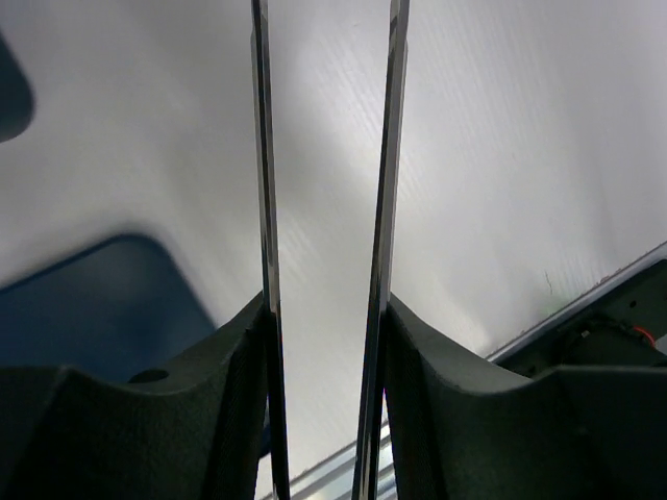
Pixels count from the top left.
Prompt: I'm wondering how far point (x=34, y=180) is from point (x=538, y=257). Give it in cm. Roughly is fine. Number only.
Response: 32

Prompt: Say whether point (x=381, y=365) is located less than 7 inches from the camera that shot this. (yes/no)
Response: Yes

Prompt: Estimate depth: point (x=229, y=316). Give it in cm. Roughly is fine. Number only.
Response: 26

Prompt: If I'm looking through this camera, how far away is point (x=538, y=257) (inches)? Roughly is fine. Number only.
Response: 12

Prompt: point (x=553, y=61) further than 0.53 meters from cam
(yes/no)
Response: No

